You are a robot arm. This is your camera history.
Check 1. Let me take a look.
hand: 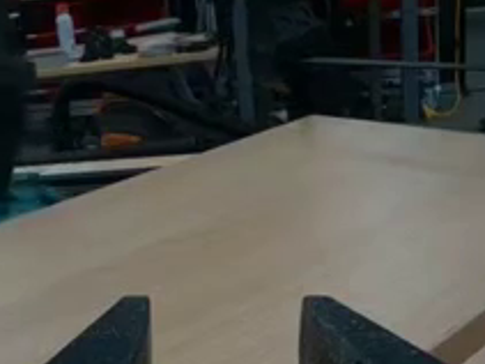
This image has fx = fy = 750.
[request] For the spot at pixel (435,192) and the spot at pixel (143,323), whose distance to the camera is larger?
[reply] spot at pixel (435,192)
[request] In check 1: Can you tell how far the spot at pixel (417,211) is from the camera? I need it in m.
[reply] 0.286
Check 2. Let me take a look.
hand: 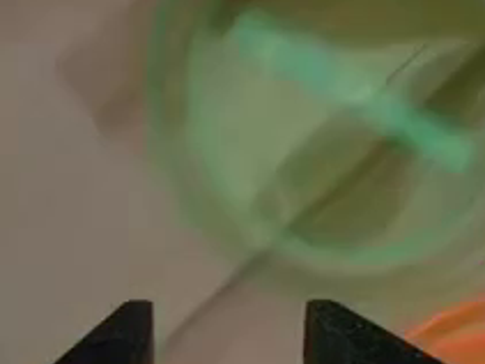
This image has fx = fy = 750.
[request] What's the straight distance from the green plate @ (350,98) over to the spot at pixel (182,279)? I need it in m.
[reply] 0.084
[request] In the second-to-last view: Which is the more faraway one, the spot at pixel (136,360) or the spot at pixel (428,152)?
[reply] spot at pixel (428,152)
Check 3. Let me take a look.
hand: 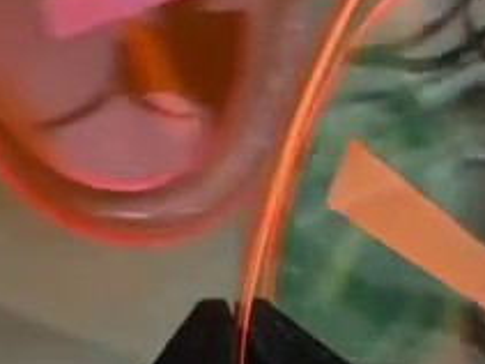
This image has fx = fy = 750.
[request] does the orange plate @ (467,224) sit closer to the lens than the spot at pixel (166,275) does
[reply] yes
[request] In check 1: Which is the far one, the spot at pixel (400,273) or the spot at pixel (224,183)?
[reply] spot at pixel (224,183)
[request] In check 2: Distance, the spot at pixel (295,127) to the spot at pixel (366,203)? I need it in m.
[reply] 0.037
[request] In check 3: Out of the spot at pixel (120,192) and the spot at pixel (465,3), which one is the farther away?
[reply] spot at pixel (120,192)
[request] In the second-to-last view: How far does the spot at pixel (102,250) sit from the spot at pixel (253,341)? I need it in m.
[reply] 0.060
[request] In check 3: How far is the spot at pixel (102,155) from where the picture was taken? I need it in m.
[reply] 0.229
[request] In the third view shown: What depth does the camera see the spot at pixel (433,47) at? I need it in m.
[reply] 0.165
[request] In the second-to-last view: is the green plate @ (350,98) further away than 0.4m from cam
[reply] no
